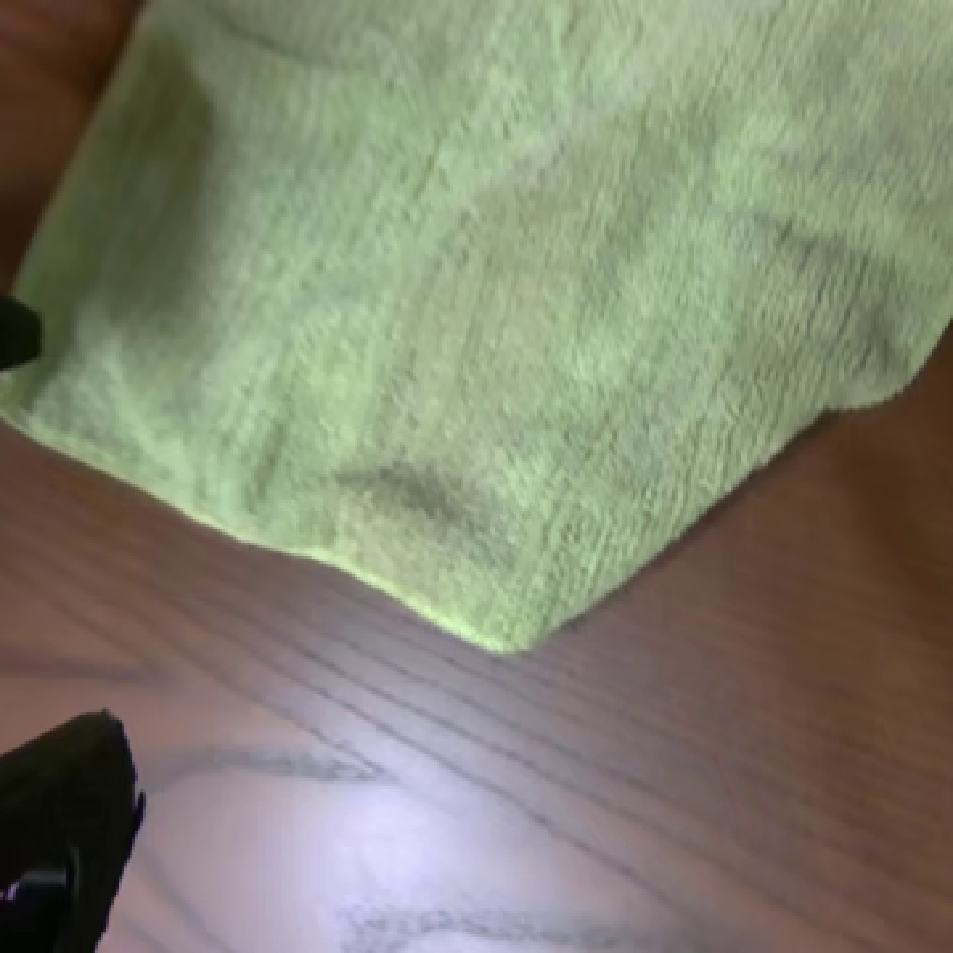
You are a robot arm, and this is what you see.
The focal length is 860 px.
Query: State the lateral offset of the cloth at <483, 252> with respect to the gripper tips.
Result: Seen from the wrist camera, the cloth at <483, 252> is offset from the fingertips by 0.018 metres to the left.
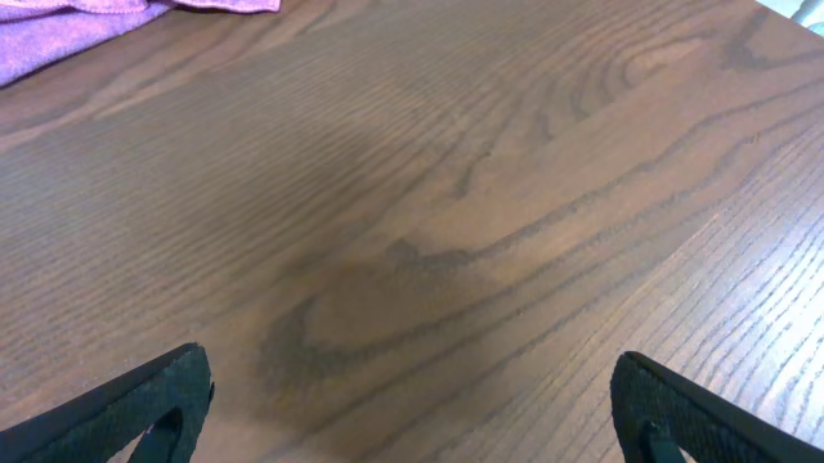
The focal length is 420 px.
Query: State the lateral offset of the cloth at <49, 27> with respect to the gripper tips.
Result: Seen from the wrist camera, the cloth at <49, 27> is offset from the fingertips by 0.236 metres to the left.
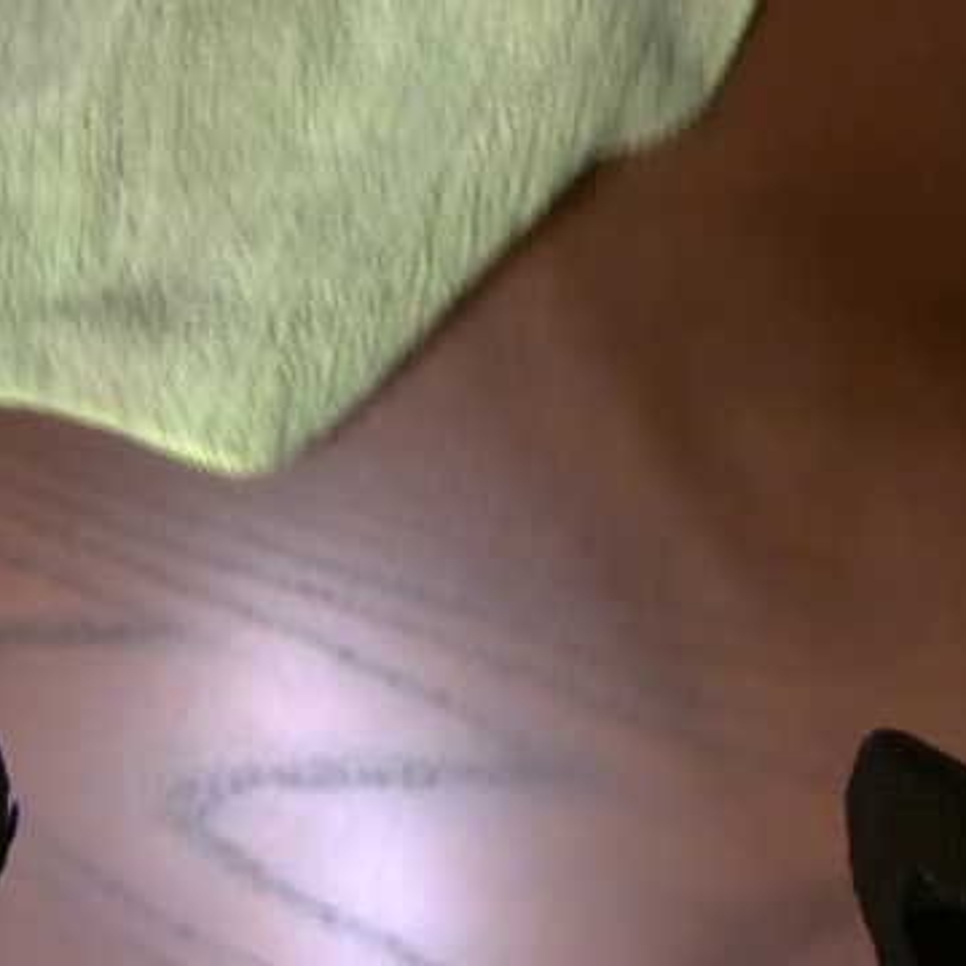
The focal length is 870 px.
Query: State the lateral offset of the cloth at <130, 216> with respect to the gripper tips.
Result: Seen from the wrist camera, the cloth at <130, 216> is offset from the fingertips by 0.076 metres to the left.
